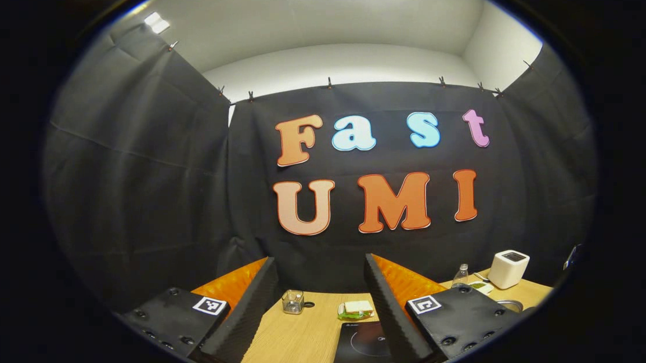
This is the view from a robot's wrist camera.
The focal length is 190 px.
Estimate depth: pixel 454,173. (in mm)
764 millimetres
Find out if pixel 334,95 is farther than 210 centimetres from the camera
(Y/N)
N
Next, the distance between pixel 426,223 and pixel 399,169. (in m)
0.318 metres
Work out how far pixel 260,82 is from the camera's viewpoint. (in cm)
174.0 centimetres
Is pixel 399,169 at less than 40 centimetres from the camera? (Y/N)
N
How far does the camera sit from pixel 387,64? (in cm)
156.0 centimetres
